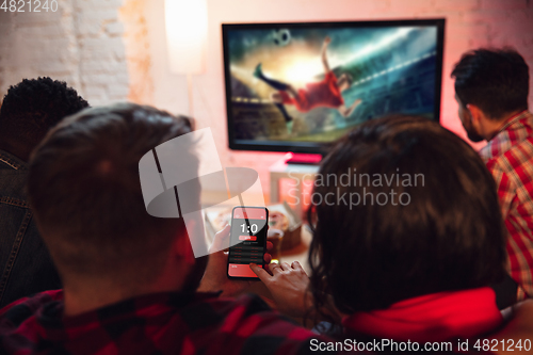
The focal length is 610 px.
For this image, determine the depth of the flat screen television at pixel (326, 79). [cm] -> 241.3 centimeters.
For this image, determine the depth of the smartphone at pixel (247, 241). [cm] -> 129.7 centimeters.
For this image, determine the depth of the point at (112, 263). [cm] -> 89.3 centimeters.
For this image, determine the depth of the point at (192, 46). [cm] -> 249.8 centimeters.
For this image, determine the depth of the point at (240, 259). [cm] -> 128.4 centimeters.
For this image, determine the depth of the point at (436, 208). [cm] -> 88.4 centimeters.
